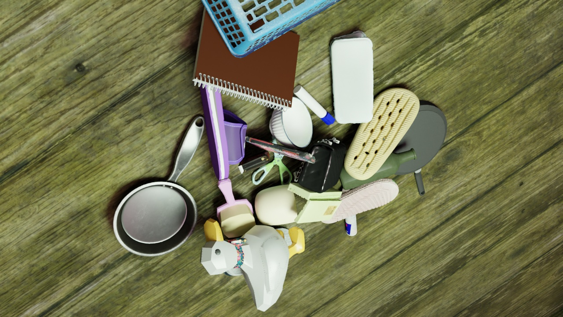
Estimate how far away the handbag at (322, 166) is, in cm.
99.3
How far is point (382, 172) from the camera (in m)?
1.038
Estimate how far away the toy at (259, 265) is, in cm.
96.8
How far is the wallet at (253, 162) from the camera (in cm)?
92.2
